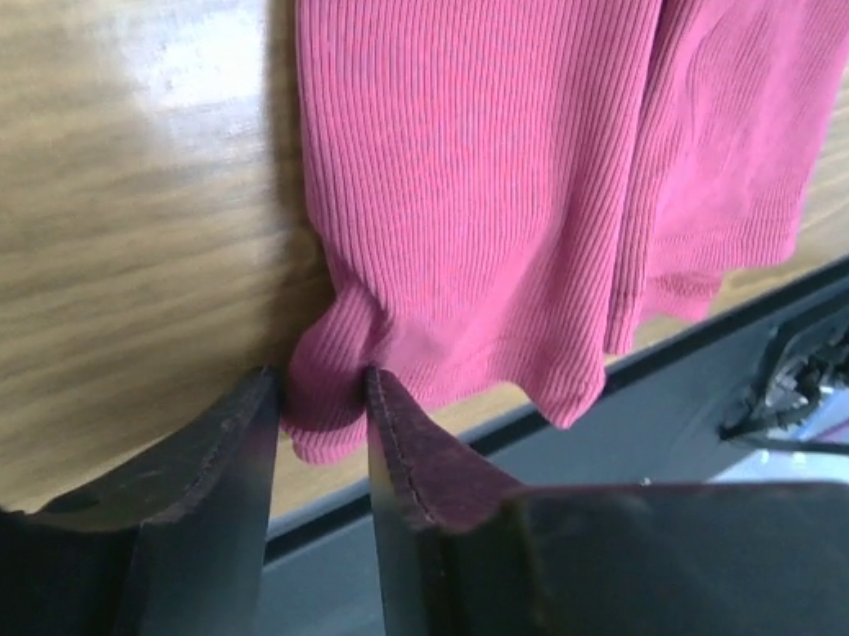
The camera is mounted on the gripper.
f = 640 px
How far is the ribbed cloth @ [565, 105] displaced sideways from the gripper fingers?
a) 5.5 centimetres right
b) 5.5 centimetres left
a
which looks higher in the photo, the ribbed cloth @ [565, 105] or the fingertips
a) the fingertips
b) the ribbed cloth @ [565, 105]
b
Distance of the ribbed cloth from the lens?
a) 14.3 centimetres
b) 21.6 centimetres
a
